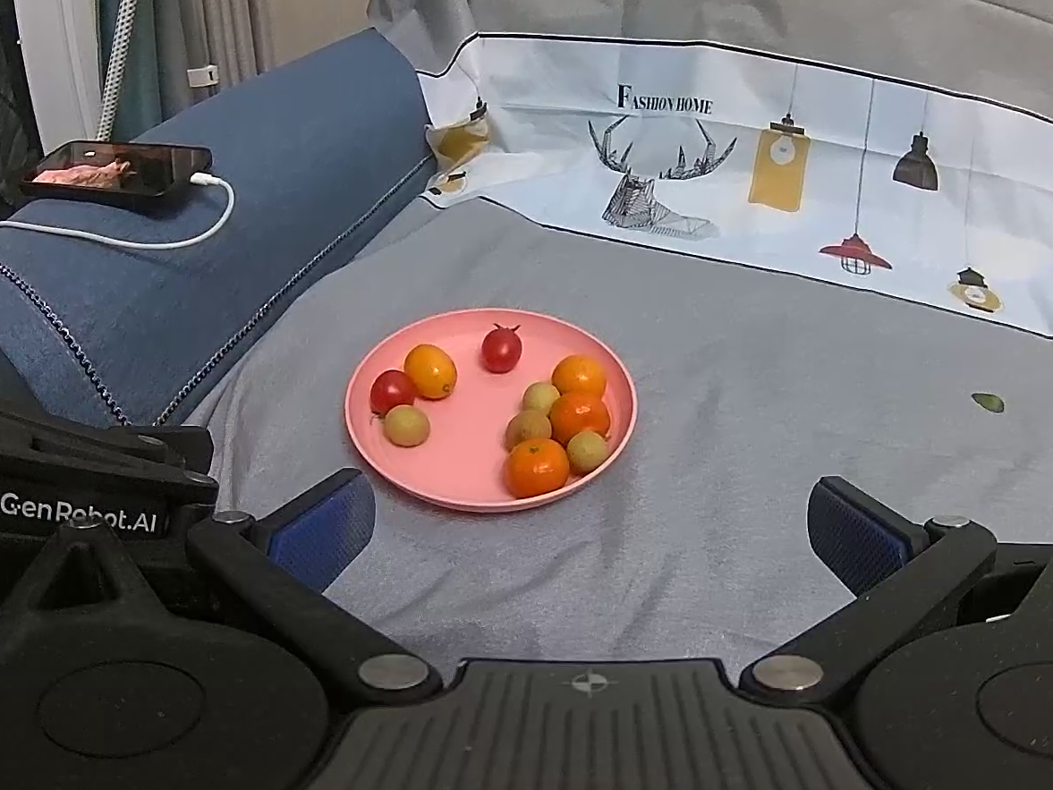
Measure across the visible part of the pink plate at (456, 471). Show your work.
Physical size ≈ 19.9 cm
Edges: (344, 411), (636, 411)
Size in the image = 636 − 344 = 292 px
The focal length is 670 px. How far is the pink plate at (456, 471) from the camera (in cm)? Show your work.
Distance = focal length × physical size ÷ size in the image = 670 × 19.9 ÷ 292 = 45.7 cm
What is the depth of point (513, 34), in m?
0.757
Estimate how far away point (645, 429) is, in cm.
46.6
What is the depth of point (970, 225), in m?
0.696
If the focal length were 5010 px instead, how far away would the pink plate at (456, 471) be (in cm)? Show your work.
Distance = focal length × physical size ÷ size in the image = 5010 × 19.9 ÷ 292 = 341.4 cm
